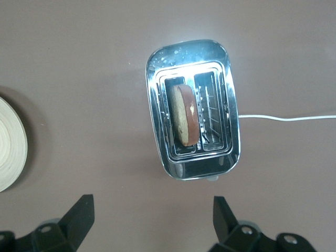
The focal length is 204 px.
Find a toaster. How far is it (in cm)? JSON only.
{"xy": [194, 51], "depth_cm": 34.7}
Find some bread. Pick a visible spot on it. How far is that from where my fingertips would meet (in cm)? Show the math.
Where the fingertips would meet: pixel (155, 200), depth ≈ 16.4 cm
Bread: pixel (184, 115), depth ≈ 31.9 cm
Forward = object depth − fingertip depth = 31.9 − 16.4 = 15.5 cm
Right of the fingertips ≈ 3.5 cm
Down from the fingertips ≈ -7.8 cm
Distance = √(forward² + right² + down²) = √(15.5² + 3.5² + (-7.8)²) = 17.7 cm
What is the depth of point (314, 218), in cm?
58.3
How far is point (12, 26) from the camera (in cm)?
51.9
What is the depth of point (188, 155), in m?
0.375
